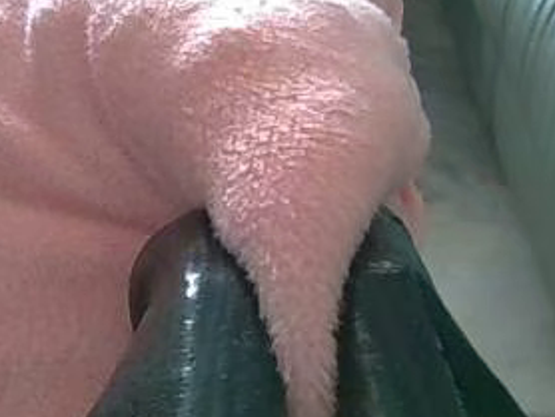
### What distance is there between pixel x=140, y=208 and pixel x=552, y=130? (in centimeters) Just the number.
63.0

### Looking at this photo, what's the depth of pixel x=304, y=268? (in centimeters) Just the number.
6.8

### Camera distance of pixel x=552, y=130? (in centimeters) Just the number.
68.4

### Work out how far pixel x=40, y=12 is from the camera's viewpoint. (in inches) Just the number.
4.8

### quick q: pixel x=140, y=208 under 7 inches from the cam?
Yes.

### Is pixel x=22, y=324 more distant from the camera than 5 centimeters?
Yes.

